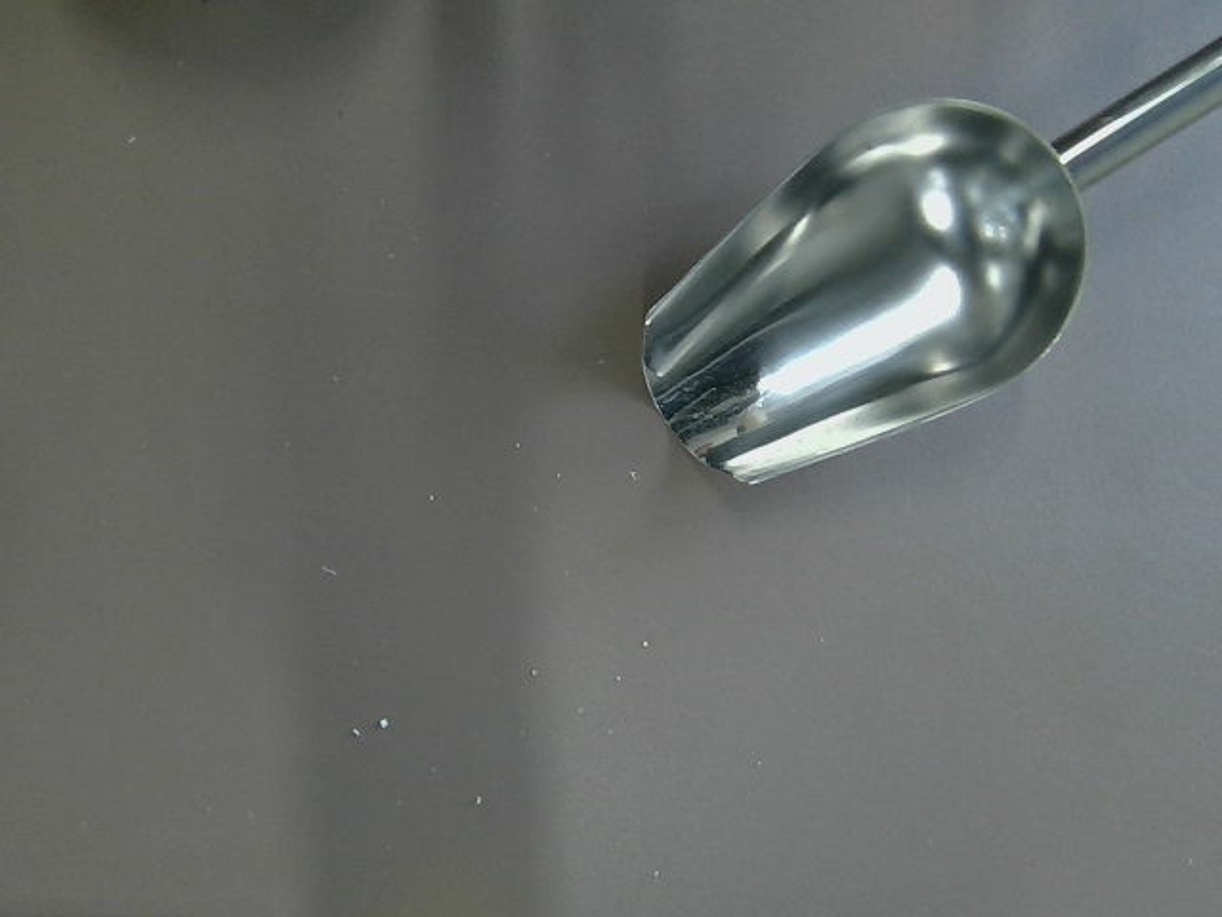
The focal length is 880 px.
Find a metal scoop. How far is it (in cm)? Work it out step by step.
Position in the image: (869, 289)
Opposite edges: (887, 112), (1011, 379)
Span in pixels = √((1011 - 887)² + (379 - 112)²) = 294 px
Physical span ≈ 9.6 cm
Depth = focal length · physical span / span in pixels = 880 · 9.6 / 294 = 28.7 cm
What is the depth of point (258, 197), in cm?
32.3
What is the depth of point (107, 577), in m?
0.329
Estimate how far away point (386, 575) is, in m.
0.327
